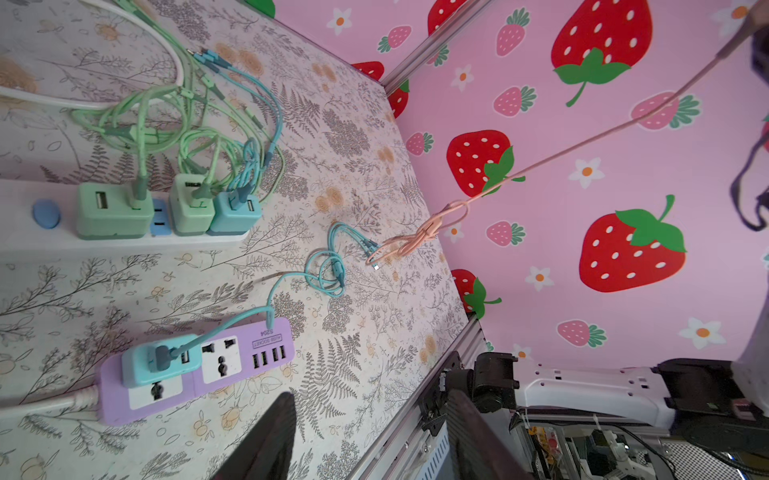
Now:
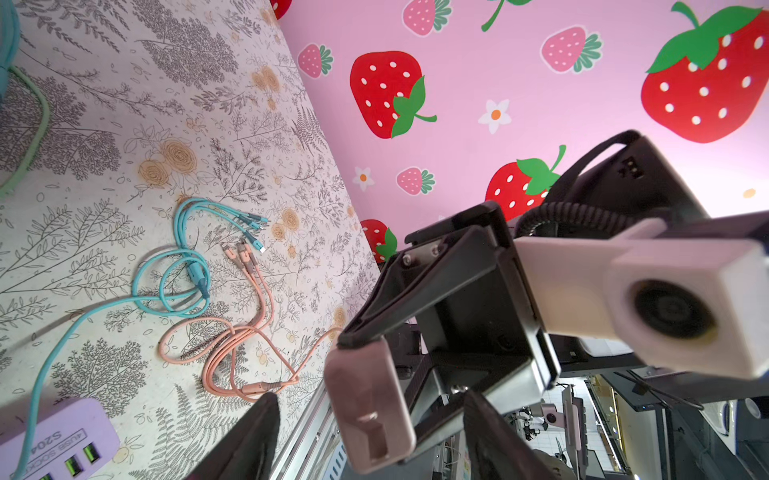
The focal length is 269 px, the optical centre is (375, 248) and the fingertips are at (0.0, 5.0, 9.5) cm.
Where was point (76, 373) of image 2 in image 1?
[275, 308]
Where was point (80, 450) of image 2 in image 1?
[278, 346]
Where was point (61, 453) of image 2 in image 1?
[271, 342]
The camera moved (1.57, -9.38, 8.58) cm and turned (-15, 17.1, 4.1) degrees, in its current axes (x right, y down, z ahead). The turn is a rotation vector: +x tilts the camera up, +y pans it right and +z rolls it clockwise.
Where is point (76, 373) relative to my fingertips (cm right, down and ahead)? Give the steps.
In image 1: (275, 308)
Lens distortion: small
Corrected for the turn = (275, 308) rotated by (15, -17.1, -4.1) degrees = (176, 251)
Disparity in y = 251 - 373 = -122 px
Pixels from centre = 251 - 248 = 3 px
Depth = (focal length * move down - pixels from centre * move ahead) / disparity = (269 * (-9.38) - 3 * 8.58) / (-122) = (-2523.22 - 25.74) / (-122) = -2548.96 / (-122) = 20.9 cm
Right of the camera ~ -23.4 cm
Down from the camera ~ 9.1 cm
From the fingertips = (right, down, depth) - fingertips = (-23.4, 9.1, 20.9) - (0.0, 5.0, 9.5) = (-23.4, 4.1, 11.4) cm
Between the fingers? no
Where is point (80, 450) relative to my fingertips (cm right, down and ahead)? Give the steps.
In image 1: (278, 346)
Lens distortion: small
Corrected for the turn = (278, 346) rotated by (15, -17.1, -4.1) degrees = (190, 291)
Disparity in y = 291 - 450 = -159 px
Pixels from centre = 291 - 248 = 43 px
Depth = (focal length * move down - pixels from centre * move ahead) / disparity = (269 * (-9.38) - 43 * 8.58) / (-159) = (-2523.22 - 368.94) / (-159) = -2892.16 / (-159) = 18.2 cm
Right of the camera ~ -20.1 cm
Down from the camera ~ 12.9 cm
From the fingertips = (right, down, depth) - fingertips = (-20.1, 12.9, 18.2) - (0.0, 5.0, 9.5) = (-20.1, 7.9, 8.7) cm
Between the fingers? no
